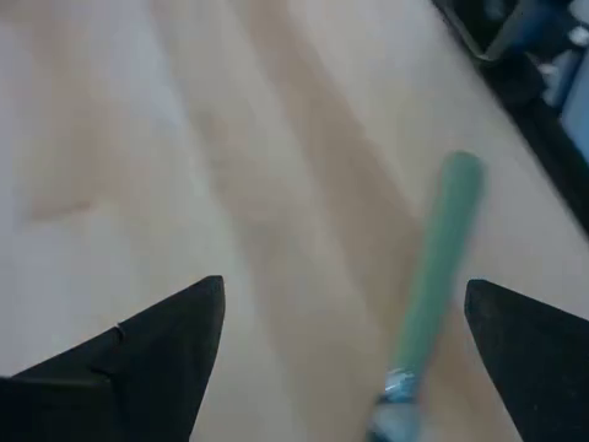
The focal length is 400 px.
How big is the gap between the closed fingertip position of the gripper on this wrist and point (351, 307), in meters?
0.062

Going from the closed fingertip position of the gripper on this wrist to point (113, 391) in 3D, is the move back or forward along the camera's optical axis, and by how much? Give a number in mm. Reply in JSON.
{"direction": "back", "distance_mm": 50}

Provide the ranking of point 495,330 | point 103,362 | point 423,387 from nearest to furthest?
point 103,362 < point 495,330 < point 423,387

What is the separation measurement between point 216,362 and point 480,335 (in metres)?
0.109

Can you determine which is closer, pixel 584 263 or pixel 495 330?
pixel 495 330

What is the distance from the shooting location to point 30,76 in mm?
217

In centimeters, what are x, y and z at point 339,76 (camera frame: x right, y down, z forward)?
(2.3, -7.2, 20.0)

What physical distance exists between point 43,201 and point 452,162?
0.195 meters

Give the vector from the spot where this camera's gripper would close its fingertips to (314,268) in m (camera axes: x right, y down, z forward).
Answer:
(-0.005, 0.001, 0.065)

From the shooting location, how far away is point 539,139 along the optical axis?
0.180 meters

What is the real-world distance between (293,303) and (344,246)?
0.109 ft

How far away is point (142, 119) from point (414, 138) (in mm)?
134

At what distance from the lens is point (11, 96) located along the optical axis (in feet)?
0.704

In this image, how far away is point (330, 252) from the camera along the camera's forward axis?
17.5 cm

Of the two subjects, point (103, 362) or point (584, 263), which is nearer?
point (103, 362)

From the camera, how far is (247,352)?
0.546 feet

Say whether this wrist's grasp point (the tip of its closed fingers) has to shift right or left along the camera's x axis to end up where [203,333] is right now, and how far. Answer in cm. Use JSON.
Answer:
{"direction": "left", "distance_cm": 3.5}

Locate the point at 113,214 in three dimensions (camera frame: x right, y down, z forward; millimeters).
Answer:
(-85, -3, 190)

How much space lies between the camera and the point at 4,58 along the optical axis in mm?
222

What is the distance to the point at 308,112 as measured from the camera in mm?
196

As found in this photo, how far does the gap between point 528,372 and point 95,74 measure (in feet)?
0.759

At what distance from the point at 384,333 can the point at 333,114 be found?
0.344 ft

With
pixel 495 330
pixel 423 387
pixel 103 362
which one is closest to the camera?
pixel 103 362

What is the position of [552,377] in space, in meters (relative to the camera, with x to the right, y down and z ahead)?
(0.049, 0.030, 0.072)

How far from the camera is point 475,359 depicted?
157mm

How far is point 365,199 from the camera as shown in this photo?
0.180 m
